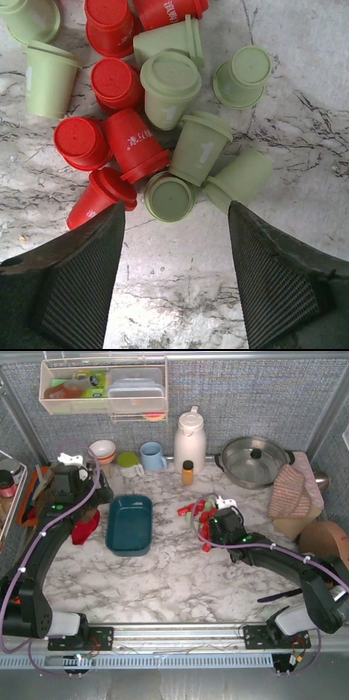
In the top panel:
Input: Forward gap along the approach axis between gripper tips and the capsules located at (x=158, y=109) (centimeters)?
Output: 6.2
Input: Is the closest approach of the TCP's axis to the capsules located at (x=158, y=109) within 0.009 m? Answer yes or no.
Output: no
